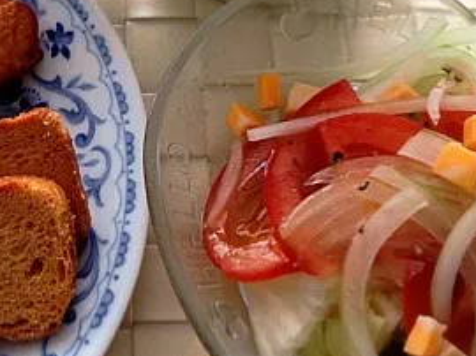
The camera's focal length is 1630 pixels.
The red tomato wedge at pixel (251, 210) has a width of 28mm.
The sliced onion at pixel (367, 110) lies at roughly 395mm from the camera.
